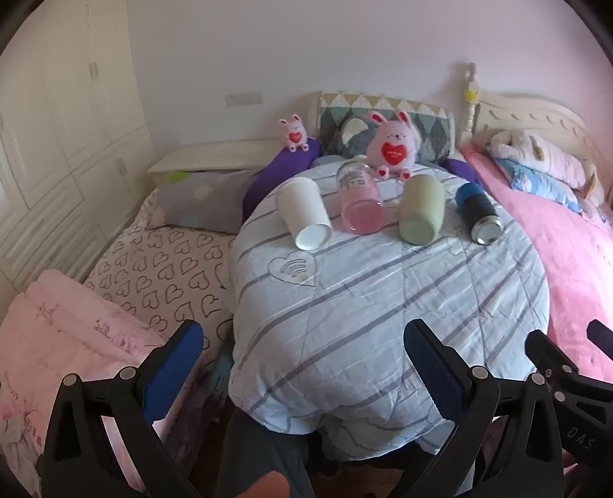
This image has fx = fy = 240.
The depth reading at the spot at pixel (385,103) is 0.997 m.
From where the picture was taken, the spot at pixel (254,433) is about 0.304 m away.
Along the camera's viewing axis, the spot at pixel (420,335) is 0.091 m out.
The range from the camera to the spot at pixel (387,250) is 0.334 m.
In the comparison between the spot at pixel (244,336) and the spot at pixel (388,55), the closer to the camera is the spot at pixel (244,336).
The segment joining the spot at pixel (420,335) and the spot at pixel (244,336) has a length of 0.250 m.
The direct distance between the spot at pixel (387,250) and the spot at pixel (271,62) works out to 1.328 m.
